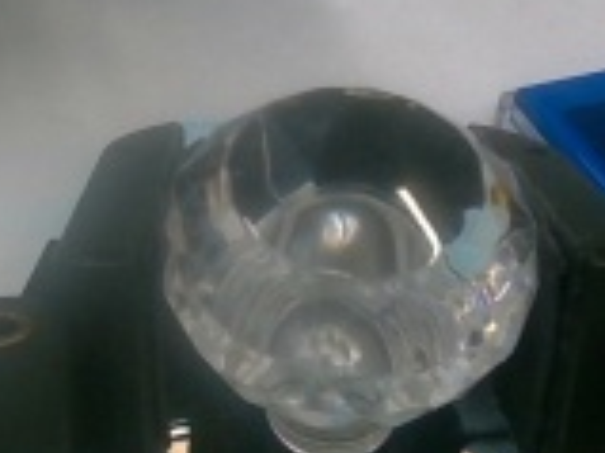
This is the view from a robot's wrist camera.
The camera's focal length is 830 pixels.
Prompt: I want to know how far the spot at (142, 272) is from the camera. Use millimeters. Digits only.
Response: 78

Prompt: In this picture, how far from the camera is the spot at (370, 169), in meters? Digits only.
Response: 0.085

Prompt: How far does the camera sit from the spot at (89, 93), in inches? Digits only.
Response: 8.1

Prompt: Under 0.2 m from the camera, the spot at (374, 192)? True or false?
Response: true

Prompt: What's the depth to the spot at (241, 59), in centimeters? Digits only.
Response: 21.9

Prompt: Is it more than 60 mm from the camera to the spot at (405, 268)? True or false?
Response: true

